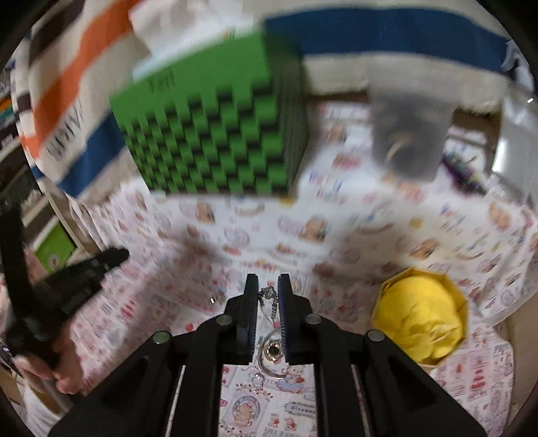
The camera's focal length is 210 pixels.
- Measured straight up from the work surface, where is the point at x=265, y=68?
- roughly 24.0 centimetres
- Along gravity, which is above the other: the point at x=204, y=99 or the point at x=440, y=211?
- the point at x=204, y=99
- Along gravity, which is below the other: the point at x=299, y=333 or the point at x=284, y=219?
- the point at x=284, y=219
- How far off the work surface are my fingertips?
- roughly 12.1 centimetres
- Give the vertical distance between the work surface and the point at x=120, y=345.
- roughly 0.0 centimetres
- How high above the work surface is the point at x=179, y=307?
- roughly 0.0 centimetres
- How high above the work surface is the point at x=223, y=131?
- roughly 19.9 centimetres
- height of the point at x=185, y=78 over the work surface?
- roughly 24.8 centimetres
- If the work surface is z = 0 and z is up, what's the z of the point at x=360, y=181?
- roughly 14.0 centimetres
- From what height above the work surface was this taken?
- roughly 23.3 centimetres
